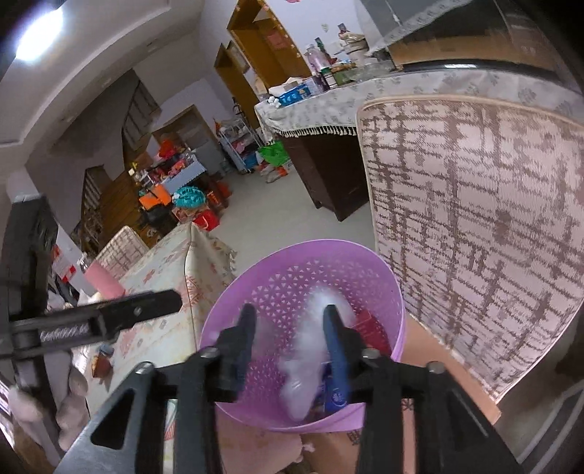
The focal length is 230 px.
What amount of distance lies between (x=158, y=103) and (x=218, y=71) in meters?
1.71

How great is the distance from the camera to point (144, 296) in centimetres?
13.0

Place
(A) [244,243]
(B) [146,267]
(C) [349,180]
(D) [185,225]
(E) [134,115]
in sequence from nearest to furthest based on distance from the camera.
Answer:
(B) [146,267], (D) [185,225], (C) [349,180], (A) [244,243], (E) [134,115]

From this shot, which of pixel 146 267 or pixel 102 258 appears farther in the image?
pixel 102 258

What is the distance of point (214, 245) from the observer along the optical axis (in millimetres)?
678

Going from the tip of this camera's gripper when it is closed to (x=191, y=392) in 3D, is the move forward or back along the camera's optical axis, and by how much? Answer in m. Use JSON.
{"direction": "back", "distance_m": 0.072}

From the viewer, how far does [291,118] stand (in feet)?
3.66

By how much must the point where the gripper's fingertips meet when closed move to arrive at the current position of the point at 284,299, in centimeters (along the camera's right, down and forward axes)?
(-0.6, 2.9, 17.6)

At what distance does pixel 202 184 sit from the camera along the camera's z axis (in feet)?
9.50

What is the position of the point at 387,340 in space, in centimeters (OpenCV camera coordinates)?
(13.5, 12.1, 26.8)

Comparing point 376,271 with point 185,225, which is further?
point 185,225

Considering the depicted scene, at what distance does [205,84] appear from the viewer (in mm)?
3598

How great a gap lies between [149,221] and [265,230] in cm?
168.7

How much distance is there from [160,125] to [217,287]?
497.5 centimetres

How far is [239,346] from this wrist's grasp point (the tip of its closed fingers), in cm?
4.7

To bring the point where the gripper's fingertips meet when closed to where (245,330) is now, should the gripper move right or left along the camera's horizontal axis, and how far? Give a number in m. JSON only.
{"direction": "left", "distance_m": 0.021}

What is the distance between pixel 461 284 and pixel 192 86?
538.4 centimetres

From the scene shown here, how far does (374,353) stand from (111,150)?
553.3 cm

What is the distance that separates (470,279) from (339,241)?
211 mm

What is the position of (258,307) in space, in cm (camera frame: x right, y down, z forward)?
(-3.9, 7.5, 29.3)

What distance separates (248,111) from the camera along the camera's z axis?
3.25m

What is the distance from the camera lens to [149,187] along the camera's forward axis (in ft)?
8.22

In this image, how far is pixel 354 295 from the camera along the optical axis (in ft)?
0.96

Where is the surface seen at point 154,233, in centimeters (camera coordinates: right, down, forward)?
(-188.4, -26.4, 274.6)

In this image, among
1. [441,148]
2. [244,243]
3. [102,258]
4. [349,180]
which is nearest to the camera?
[441,148]

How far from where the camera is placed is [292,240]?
5.685ft

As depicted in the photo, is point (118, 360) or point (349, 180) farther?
point (349, 180)
